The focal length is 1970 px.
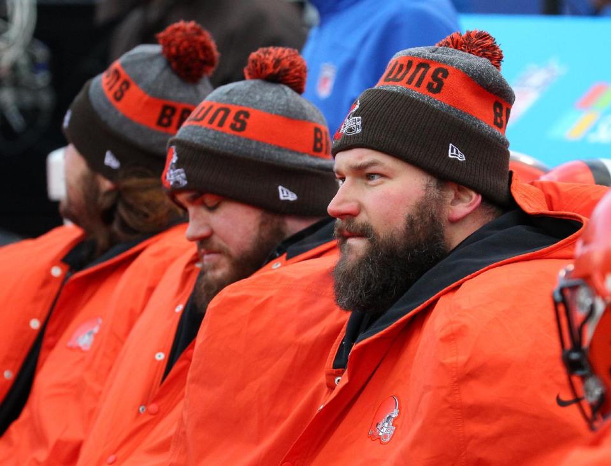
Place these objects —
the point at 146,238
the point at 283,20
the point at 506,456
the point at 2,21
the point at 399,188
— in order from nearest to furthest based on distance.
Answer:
the point at 506,456 → the point at 399,188 → the point at 146,238 → the point at 283,20 → the point at 2,21

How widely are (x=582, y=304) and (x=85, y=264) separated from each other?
5395 mm

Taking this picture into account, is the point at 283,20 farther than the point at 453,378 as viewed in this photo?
Yes

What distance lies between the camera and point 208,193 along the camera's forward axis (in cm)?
630

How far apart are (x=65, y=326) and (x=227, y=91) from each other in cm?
158

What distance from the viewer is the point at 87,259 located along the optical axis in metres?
7.99

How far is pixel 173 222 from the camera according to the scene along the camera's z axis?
7.63 m

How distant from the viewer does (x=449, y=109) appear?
466 centimetres

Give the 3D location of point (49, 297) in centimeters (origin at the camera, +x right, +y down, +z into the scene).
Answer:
(-100, 25, 765)

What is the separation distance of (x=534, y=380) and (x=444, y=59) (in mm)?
1394

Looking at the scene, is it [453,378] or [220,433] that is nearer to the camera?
[453,378]

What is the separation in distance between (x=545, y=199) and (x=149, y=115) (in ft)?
10.1

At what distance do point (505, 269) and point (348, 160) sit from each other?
34.8 inches

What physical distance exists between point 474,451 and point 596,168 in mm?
2184

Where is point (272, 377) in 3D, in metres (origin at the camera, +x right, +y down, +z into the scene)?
(-0.08, 0.36, 4.97)

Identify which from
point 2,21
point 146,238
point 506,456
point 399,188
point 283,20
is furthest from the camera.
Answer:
point 2,21

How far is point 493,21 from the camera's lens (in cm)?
933

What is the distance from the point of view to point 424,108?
468 cm

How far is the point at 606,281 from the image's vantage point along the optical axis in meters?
2.55

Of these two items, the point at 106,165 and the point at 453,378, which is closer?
the point at 453,378

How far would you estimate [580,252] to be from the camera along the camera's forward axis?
2754 millimetres

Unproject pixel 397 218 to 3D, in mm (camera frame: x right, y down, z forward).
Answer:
(216, -33, 4609)

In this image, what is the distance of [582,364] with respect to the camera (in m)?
2.76
